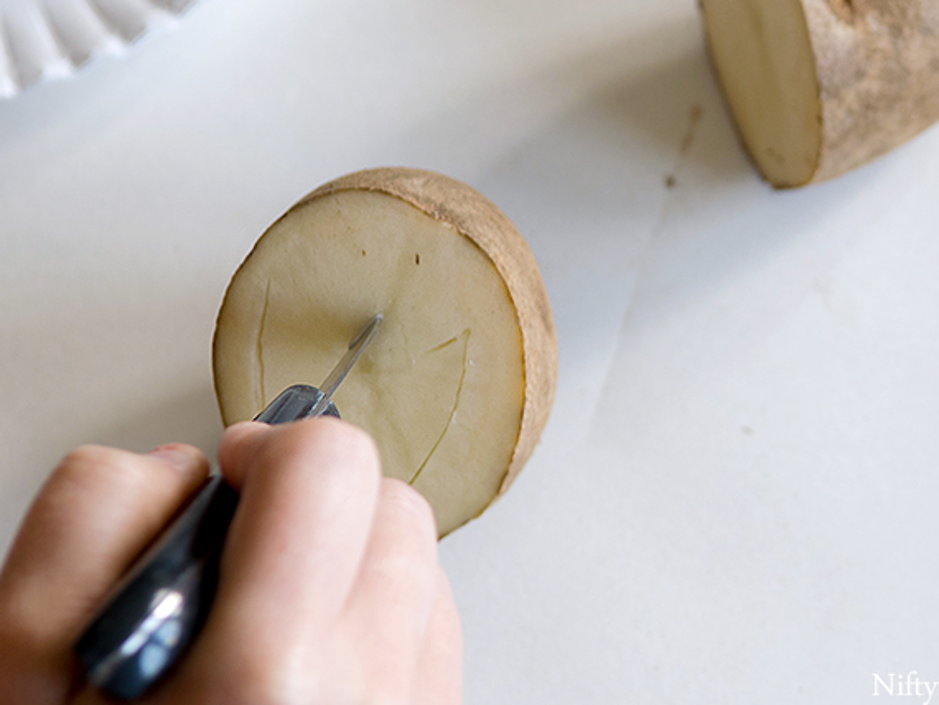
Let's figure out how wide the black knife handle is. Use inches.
0.7 in
